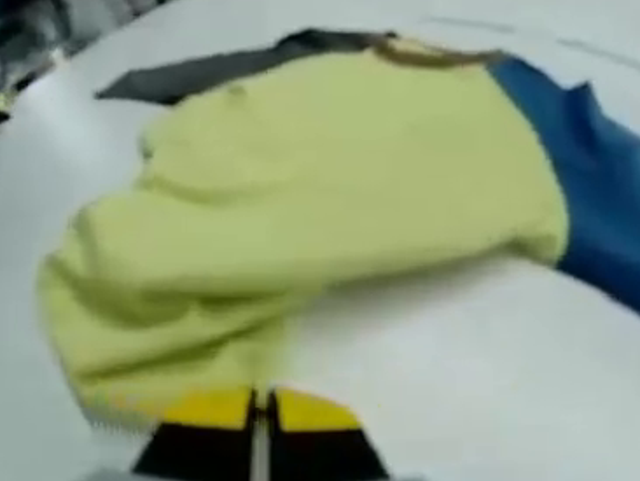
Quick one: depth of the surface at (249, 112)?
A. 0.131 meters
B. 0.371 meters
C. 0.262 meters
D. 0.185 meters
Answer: C
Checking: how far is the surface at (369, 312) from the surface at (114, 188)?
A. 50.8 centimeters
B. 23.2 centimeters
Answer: B
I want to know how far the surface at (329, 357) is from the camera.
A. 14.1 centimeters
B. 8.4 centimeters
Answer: A
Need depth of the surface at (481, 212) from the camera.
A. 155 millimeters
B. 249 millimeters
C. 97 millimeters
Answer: A
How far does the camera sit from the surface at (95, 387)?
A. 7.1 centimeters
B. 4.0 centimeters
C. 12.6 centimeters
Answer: C
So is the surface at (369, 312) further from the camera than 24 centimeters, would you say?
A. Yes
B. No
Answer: B
